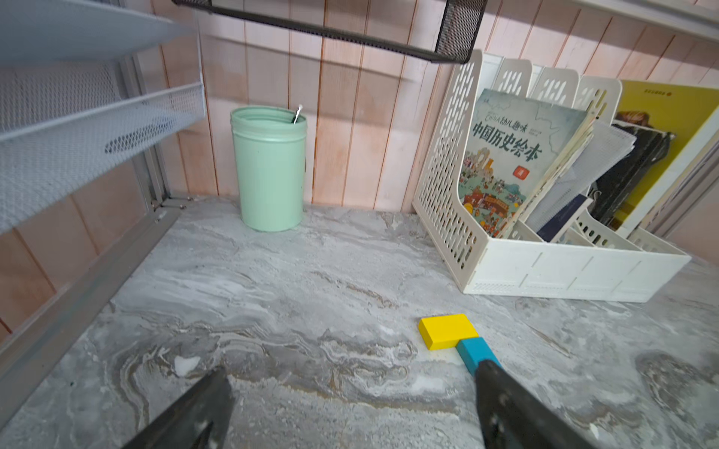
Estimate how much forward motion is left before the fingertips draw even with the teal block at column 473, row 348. 12.3 centimetres
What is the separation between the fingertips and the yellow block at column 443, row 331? 21.8 centimetres
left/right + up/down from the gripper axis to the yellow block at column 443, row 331 right by 10.1 centimetres and down by 13.3 centimetres
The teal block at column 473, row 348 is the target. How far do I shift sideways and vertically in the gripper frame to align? right by 12.8 centimetres and down by 13.9 centimetres
